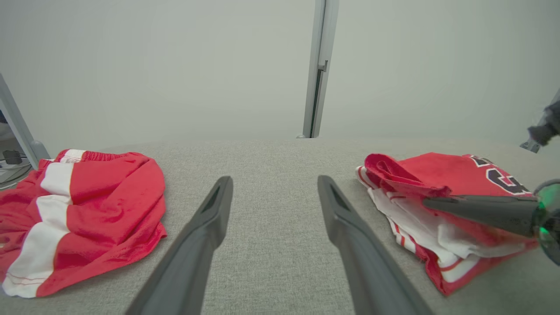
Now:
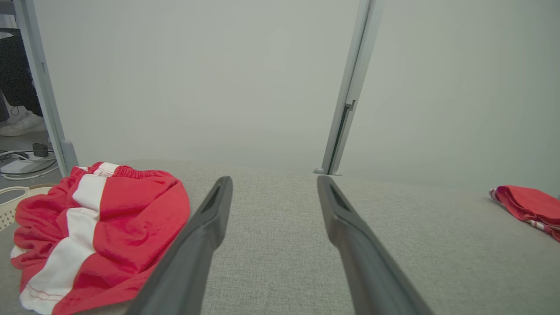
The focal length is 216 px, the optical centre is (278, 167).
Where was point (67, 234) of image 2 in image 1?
[40, 221]
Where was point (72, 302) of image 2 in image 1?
[55, 283]
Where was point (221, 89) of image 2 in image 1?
[187, 64]
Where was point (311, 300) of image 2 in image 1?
[291, 247]
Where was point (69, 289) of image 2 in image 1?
[51, 272]
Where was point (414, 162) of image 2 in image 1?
[393, 117]
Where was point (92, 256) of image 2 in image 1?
[67, 236]
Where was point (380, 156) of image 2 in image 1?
[359, 116]
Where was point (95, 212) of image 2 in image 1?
[66, 198]
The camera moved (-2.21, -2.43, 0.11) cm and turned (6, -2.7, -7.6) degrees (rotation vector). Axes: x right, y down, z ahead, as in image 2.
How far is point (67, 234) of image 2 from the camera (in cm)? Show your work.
Match in image 1: (40, 221)
Lens distortion: too large to triangulate
Depth by eye ≈ 21.0 cm
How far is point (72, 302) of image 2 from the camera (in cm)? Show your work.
Match in image 1: (55, 283)
Lens distortion: too large to triangulate
Depth by eye ≈ 17.6 cm
